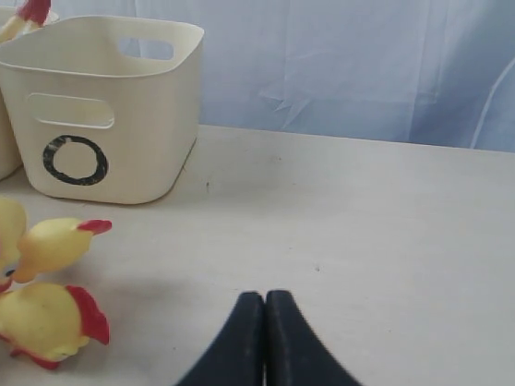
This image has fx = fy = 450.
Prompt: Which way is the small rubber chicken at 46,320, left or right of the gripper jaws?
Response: left

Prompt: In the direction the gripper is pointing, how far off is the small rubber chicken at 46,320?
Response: 150 millimeters more.

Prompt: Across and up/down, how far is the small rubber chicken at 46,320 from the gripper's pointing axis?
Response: The gripper should go 138 millimeters left and 103 millimeters down.

